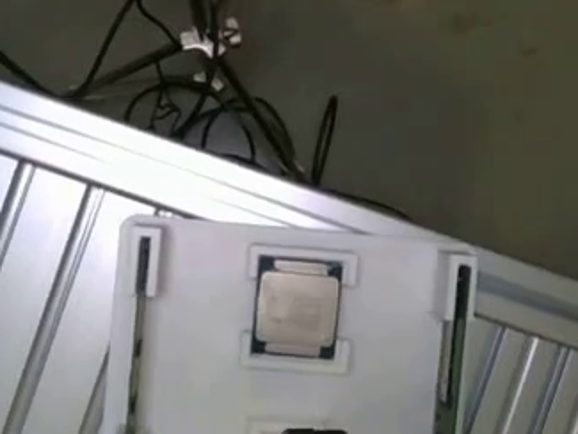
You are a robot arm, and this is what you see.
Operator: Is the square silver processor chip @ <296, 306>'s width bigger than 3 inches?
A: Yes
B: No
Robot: B
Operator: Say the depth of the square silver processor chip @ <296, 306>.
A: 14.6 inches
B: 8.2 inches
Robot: A
